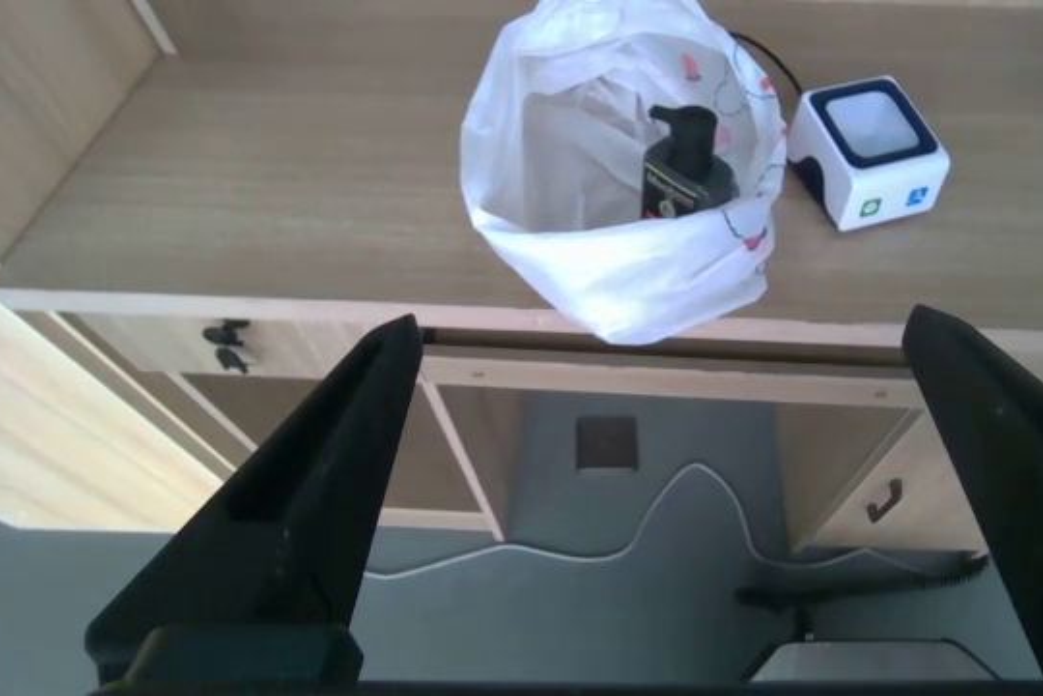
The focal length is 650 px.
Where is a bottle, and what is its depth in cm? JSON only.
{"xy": [688, 174], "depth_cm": 44.0}
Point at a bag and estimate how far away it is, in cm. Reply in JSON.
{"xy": [593, 58], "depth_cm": 60.4}
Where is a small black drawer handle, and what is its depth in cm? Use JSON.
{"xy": [877, 511], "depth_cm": 84.2}
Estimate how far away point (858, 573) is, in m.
1.095
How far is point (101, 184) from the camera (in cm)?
57.5
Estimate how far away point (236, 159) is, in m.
0.595
